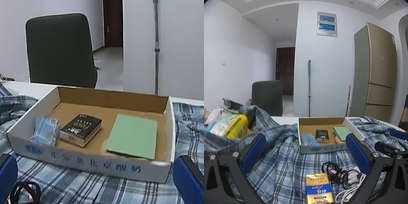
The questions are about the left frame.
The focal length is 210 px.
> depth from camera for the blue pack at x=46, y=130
32.2 cm.
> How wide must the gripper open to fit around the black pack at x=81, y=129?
5.4 cm.
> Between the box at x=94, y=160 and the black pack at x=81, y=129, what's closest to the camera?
The box.
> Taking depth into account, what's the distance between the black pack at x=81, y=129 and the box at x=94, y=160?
8.5 cm.
